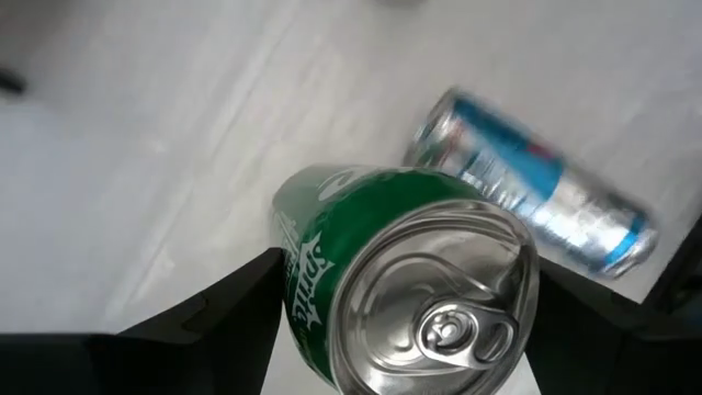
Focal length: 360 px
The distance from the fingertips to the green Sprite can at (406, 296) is 34 mm.
